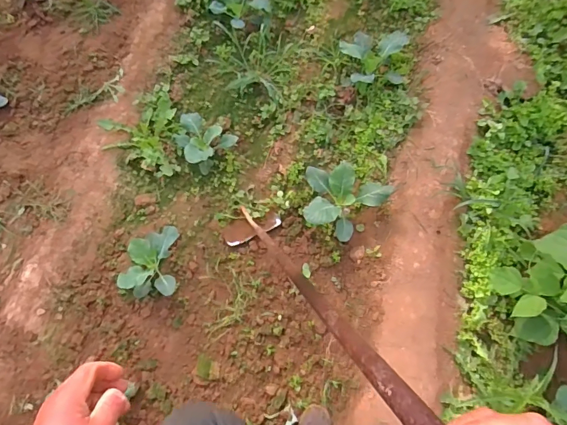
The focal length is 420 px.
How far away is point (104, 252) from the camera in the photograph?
1595 millimetres

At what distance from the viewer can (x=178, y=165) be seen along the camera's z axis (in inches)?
65.09

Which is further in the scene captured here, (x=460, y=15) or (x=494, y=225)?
(x=460, y=15)

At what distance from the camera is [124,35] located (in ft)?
5.910

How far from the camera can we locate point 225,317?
4.837ft

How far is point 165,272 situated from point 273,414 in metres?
0.624

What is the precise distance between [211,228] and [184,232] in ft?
0.339

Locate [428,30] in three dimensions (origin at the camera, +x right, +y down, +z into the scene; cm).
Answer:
(63.0, -79.4, 181.4)

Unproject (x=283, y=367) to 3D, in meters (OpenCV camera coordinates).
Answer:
(0.001, 0.525, 1.413)

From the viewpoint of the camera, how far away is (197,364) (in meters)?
1.415

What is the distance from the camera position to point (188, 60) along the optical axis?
1.824 m

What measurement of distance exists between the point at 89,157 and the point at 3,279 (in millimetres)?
535

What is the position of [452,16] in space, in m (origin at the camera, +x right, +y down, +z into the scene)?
(0.732, -0.847, 1.802)

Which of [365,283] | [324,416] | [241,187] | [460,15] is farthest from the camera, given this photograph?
[460,15]

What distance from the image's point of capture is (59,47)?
182.6cm

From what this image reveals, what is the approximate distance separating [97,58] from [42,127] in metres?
0.362

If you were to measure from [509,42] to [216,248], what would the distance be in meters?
1.489

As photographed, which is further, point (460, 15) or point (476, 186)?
point (460, 15)

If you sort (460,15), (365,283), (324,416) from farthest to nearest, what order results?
(460,15) → (365,283) → (324,416)

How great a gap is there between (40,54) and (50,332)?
1.182 metres

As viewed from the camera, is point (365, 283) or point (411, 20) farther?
point (411, 20)

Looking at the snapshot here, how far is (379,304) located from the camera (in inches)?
56.79

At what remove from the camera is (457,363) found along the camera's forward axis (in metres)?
1.358
